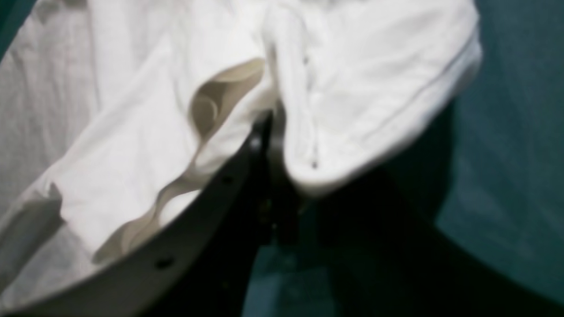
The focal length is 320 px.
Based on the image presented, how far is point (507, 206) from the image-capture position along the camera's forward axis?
109 millimetres

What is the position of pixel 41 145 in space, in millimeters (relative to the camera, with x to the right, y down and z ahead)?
(-237, -13, 328)

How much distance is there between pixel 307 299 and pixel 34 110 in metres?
0.354

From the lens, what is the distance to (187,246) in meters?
0.062

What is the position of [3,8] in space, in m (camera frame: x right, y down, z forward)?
(-0.437, -0.236, 0.513)

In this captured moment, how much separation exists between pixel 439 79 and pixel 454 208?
0.194 feet

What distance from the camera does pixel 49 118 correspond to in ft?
1.052

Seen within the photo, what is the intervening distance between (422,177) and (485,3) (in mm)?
73

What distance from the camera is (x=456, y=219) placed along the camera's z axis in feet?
0.382

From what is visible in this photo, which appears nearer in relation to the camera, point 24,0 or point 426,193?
point 426,193

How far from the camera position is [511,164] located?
0.109 m

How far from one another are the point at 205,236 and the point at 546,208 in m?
0.112

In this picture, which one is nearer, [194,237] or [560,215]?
[194,237]

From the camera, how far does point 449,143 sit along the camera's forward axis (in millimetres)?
120

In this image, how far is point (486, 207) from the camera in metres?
0.112

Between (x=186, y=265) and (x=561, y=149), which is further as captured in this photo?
(x=561, y=149)

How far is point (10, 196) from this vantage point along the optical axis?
14.11 inches

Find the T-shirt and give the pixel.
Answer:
(123,91)
